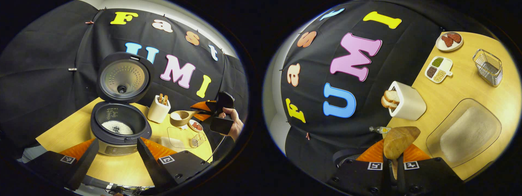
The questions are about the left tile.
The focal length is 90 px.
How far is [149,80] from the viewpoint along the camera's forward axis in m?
0.354

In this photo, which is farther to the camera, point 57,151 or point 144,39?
point 144,39

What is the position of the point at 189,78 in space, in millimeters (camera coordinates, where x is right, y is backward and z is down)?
(622, -727, -234)

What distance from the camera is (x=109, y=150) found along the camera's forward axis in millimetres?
220

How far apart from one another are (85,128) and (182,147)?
58.9 cm

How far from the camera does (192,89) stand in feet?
2.475

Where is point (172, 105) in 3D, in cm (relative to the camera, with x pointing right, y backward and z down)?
(43.8, -83.0, 8.7)

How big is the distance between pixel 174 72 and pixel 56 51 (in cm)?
109.9

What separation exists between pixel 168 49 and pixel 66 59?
38.86 inches

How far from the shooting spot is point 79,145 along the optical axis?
95mm

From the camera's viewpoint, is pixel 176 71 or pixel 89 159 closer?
pixel 89 159

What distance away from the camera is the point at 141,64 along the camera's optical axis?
0.977 feet

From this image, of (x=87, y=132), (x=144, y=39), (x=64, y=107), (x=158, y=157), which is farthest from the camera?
(x=64, y=107)

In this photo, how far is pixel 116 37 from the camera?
0.675 metres

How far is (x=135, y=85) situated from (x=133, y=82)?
0.017m

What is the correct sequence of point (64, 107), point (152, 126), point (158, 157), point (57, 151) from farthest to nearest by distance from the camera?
point (64, 107) > point (152, 126) > point (57, 151) > point (158, 157)

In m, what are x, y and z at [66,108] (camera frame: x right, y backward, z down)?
(-0.707, -0.775, 0.128)

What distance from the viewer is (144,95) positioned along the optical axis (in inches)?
32.66

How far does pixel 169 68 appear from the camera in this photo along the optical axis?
0.732 metres

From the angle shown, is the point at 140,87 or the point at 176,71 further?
the point at 176,71

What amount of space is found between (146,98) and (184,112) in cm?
54.3

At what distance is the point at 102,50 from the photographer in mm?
716

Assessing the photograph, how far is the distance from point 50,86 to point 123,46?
79.8 cm
